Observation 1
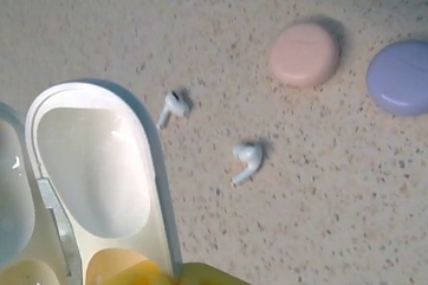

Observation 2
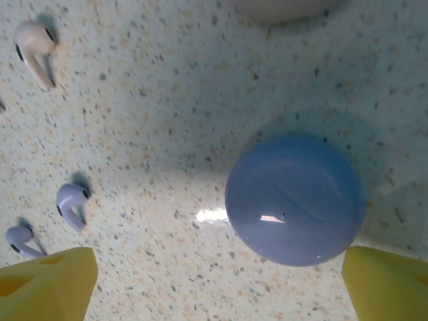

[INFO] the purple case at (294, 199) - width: 1.9in
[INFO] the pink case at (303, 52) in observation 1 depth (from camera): 12.7in
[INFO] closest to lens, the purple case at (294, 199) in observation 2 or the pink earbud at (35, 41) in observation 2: The purple case
